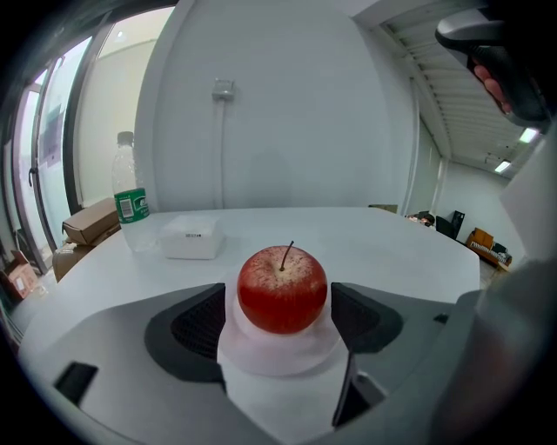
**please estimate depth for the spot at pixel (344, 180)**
about 0.751 meters

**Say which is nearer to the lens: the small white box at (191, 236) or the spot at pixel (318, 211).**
the small white box at (191, 236)

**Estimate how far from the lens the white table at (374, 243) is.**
about 0.291 meters

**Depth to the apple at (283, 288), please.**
about 0.073 meters

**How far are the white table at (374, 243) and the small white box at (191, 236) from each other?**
about 0.396 meters

